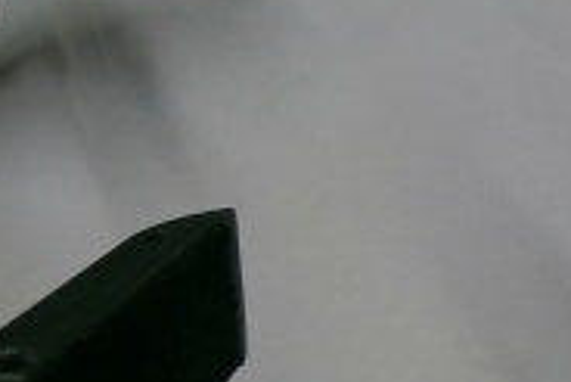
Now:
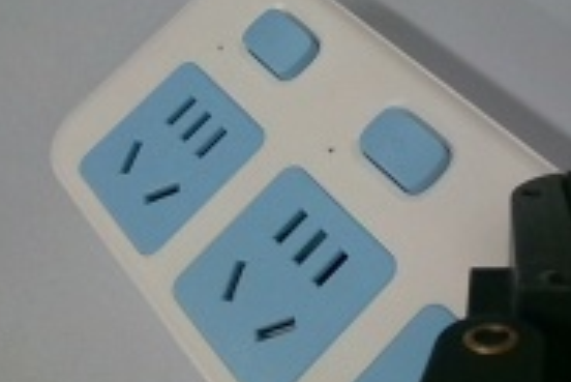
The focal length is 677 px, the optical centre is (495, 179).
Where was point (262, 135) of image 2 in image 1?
out of view
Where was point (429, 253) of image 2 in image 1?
out of view
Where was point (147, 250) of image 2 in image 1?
out of view
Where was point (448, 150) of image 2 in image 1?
out of view
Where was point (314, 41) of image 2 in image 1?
out of view
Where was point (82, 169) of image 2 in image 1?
out of view
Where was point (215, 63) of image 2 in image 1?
out of view
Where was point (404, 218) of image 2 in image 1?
out of view
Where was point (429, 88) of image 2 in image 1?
out of view
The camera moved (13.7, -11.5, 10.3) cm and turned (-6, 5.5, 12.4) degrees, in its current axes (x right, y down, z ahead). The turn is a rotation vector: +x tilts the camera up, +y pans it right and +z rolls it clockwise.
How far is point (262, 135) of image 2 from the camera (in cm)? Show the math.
Same point in image 1: out of view, so can't triangulate
Depth by eye ≈ 13.7 cm
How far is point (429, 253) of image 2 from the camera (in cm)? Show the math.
Same point in image 1: out of view, so can't triangulate
Depth by eye ≈ 11.8 cm
